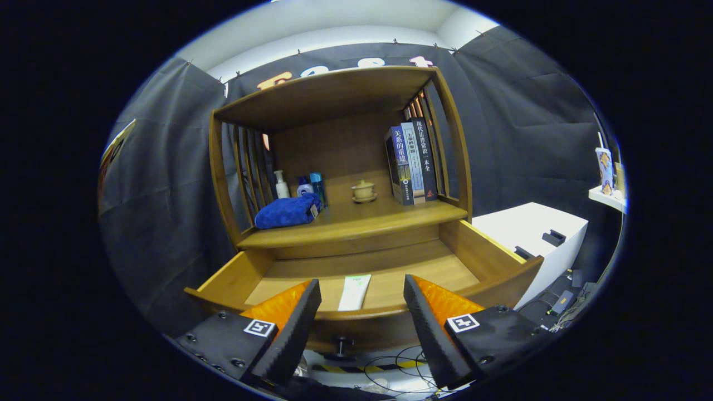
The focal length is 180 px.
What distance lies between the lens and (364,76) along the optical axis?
1.101ft

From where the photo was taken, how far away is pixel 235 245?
1.206 ft

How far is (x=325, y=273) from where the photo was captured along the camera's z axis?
43.8cm

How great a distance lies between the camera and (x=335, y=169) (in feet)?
2.247

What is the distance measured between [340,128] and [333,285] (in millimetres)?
624

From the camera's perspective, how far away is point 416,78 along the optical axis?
0.356 meters

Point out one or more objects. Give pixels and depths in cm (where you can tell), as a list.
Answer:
- knob [342, 339]
- white tube [355, 291]: 34.5 cm
- pulled-out drawer [501, 254]: 21.2 cm
- countertop [384, 216]: 44.4 cm
- blue towel [287, 211]: 47.1 cm
- lidded cup [364, 190]: 60.9 cm

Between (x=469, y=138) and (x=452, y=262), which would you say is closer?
(x=452, y=262)

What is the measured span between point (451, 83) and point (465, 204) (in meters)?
1.088

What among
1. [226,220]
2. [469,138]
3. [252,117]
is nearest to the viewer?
[226,220]

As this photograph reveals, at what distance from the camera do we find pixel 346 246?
1.656ft

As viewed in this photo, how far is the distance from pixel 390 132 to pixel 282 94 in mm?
330

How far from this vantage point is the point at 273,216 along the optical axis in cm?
47.1

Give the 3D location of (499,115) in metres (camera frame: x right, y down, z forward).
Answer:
(0.935, -0.720, 0.805)

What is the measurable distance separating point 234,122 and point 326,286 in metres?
0.623

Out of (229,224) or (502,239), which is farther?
(502,239)

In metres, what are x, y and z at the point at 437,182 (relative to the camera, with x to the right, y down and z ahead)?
(0.216, -0.084, 0.489)

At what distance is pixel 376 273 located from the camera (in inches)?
16.09
